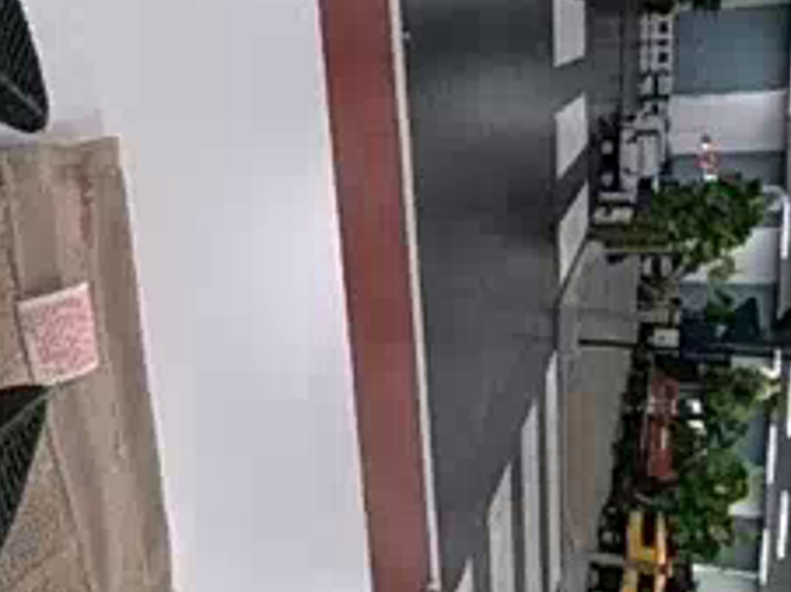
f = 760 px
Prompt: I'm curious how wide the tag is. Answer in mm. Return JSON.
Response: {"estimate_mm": 20}

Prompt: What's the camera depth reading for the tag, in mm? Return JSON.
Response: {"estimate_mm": 222}

